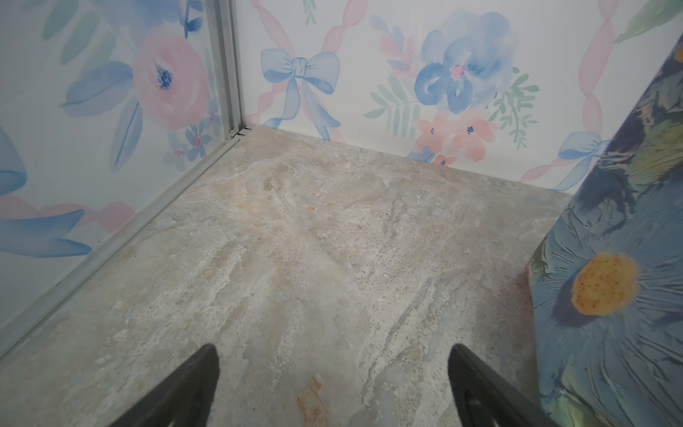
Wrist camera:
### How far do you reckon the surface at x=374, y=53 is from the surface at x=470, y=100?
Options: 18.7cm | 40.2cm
18.7cm

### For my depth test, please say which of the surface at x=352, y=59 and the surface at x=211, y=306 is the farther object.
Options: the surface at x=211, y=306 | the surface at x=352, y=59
the surface at x=352, y=59

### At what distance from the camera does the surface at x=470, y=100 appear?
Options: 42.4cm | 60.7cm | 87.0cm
42.4cm

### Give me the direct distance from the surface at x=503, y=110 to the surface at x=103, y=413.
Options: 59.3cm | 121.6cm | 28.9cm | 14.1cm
59.3cm

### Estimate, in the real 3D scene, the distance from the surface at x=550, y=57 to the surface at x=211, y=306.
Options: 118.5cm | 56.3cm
56.3cm

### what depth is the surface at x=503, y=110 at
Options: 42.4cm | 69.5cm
42.4cm

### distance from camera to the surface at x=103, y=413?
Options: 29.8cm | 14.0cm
14.0cm

